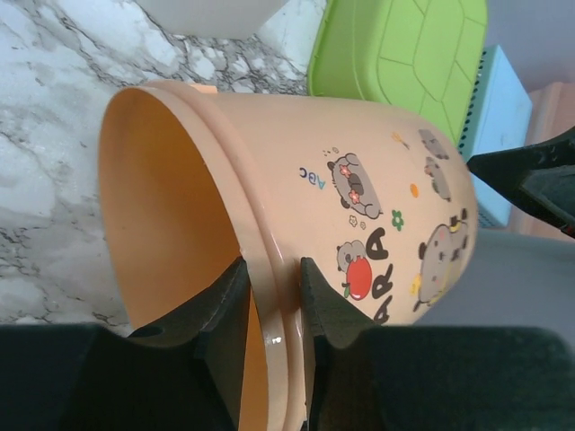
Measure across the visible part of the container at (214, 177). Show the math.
True size ≈ 26.7 cm
Edge pixels: (108, 244), (454, 281)
Size in pixels = √((454 − 108)² + (281 − 244)²) = 348 px
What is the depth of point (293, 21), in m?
0.420
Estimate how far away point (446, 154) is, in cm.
25.3
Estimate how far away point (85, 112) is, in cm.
29.2
